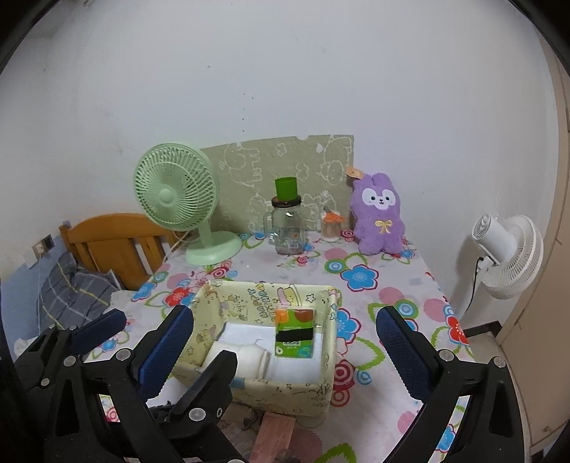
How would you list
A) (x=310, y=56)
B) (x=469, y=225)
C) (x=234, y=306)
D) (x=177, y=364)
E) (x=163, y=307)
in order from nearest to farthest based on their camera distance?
(x=177, y=364) → (x=234, y=306) → (x=163, y=307) → (x=310, y=56) → (x=469, y=225)

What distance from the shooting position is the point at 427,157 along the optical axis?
0.539m

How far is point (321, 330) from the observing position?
1.023ft

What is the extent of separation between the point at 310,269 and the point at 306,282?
0.153 ft

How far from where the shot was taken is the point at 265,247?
614 millimetres

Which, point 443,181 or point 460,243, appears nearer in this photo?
point 443,181

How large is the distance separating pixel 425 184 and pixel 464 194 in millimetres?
174

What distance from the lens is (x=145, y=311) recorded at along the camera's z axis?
0.399 m

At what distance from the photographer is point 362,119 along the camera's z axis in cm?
52.8

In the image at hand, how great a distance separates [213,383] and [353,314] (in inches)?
13.03

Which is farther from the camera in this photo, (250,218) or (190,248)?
(250,218)

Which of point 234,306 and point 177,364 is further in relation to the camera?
point 234,306

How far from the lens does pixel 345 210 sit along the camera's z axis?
648mm

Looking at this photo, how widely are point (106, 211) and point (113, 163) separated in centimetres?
22.6

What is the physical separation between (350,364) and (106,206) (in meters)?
1.029

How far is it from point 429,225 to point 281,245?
0.498m

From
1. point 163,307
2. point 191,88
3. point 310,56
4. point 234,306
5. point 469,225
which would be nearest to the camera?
point 234,306

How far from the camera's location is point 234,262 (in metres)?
0.560

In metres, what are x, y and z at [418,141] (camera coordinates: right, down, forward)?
(0.388, -0.269, 0.525)

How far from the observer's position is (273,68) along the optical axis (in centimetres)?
48.8

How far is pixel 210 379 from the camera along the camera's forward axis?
80mm

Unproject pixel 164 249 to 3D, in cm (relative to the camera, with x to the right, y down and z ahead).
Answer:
(-47.9, 6.6, 78.7)

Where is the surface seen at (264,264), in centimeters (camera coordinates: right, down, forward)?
(-4.9, 8.0, 53.9)
